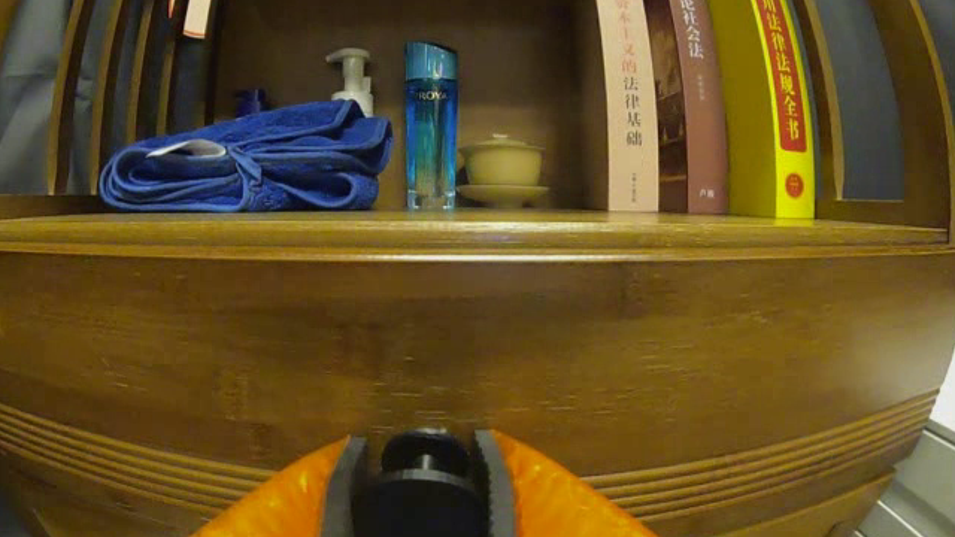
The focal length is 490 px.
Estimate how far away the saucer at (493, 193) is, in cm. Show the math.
Physical size ≈ 7.6 cm
Edge pixels: (460, 194), (540, 196)
Apparent size = √((540 - 460)² + (196 - 194)²) = 80 px
Distance from the camera = focal length · physical size / apparent size = 490 · 7.6 / 80 = 46.5 cm
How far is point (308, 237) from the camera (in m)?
0.144
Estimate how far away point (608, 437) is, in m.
0.147
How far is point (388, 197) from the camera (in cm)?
50.0
